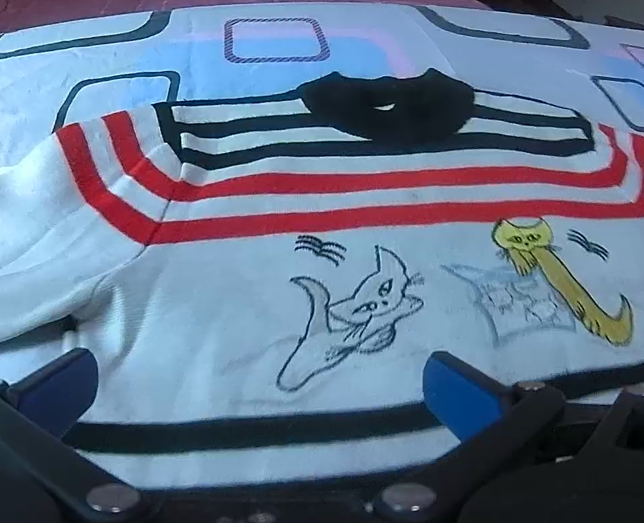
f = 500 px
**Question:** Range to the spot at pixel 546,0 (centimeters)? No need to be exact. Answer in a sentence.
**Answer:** The distance from the camera to the spot at pixel 546,0 is 279 cm.

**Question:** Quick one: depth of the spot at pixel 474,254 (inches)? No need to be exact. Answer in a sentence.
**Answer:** The spot at pixel 474,254 lies at roughly 12 in from the camera.

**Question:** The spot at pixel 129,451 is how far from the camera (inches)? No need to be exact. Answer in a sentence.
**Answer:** The distance from the camera to the spot at pixel 129,451 is 8 in.

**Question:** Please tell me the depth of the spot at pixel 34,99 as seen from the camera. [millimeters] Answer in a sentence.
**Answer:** The depth of the spot at pixel 34,99 is 384 mm.

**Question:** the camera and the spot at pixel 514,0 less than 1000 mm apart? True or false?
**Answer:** false

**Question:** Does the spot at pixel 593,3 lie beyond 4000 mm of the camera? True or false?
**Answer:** false

